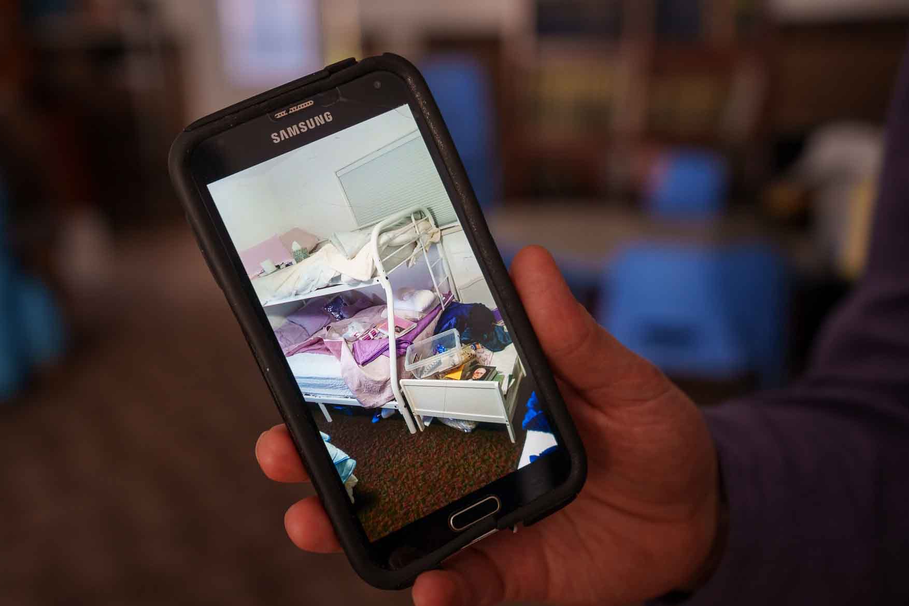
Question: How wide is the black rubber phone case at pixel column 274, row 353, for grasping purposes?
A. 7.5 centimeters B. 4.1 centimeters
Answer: A

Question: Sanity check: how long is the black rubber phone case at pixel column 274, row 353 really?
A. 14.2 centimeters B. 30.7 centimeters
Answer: A

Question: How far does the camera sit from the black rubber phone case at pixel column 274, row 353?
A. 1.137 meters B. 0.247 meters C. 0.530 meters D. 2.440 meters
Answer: B

